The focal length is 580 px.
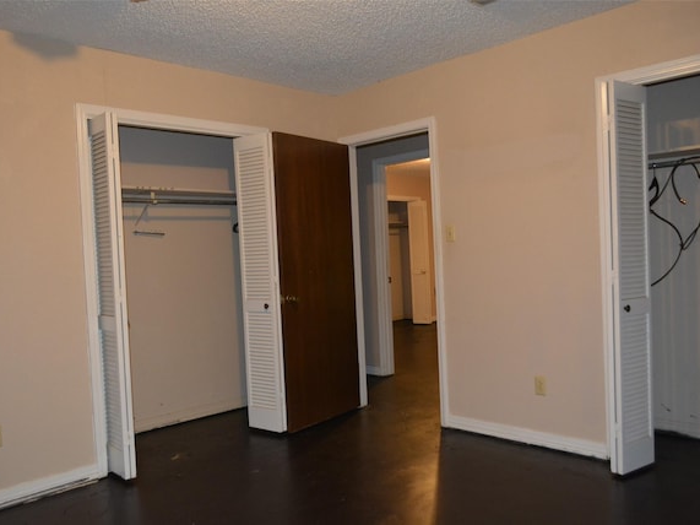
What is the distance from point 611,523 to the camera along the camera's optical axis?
2659 millimetres

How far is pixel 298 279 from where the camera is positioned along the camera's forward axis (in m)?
4.19

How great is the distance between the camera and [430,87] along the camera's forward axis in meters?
4.14

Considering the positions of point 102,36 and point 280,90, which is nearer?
point 102,36

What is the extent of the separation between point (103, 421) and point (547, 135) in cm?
319

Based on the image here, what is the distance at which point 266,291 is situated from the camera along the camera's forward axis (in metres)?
4.14

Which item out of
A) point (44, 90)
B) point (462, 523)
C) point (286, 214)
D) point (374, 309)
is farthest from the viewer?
point (374, 309)

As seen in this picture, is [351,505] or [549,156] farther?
[549,156]

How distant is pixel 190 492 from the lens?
10.5 feet

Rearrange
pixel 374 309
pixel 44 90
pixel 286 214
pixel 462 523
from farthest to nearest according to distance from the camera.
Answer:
pixel 374 309, pixel 286 214, pixel 44 90, pixel 462 523

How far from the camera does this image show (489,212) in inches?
152

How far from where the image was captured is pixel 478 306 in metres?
3.94

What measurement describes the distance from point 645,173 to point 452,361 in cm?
174

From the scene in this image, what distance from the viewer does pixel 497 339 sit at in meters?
3.87

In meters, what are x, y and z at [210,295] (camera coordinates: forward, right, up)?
(4.72, -1.14, -0.27)

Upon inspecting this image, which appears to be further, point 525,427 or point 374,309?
point 374,309

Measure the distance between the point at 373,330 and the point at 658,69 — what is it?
11.6 ft

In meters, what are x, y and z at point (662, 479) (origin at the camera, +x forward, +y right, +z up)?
(3.12, 1.68, -1.16)

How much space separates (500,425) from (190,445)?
2.11 meters

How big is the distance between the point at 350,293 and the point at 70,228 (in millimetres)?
2112

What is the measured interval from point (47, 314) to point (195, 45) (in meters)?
1.80

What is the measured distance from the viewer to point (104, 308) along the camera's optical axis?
3434 millimetres

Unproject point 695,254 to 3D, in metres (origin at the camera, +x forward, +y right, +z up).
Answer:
(3.70, 2.20, 0.05)
